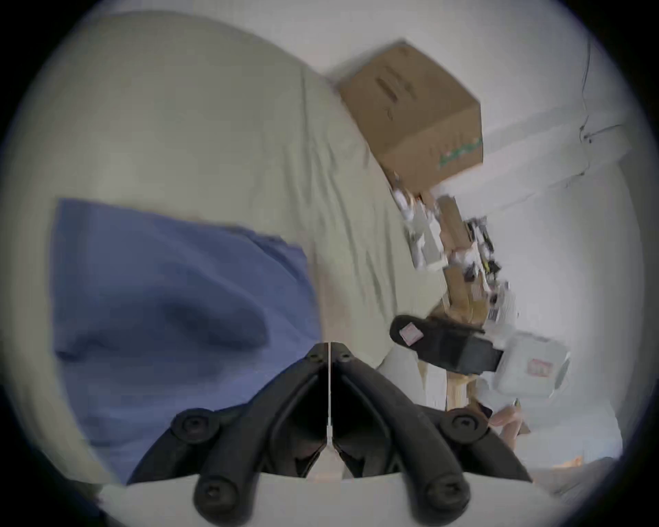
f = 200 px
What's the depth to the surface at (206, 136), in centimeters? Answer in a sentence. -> The camera sees the surface at (206, 136) at a depth of 17.3 centimeters.
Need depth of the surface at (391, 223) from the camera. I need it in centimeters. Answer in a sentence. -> The surface at (391, 223) appears at a camera distance of 53.5 centimeters.
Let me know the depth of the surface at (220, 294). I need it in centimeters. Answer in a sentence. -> Along the camera's viewing axis, the surface at (220, 294) is 14.5 centimeters out.
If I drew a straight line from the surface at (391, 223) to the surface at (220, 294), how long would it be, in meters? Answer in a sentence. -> The surface at (220, 294) lies at a distance from the surface at (391, 223) of about 0.494 meters.
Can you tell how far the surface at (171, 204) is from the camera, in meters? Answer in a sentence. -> The estimated depth of the surface at (171, 204) from the camera is 0.133 meters.
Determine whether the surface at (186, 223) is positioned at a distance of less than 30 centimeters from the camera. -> yes
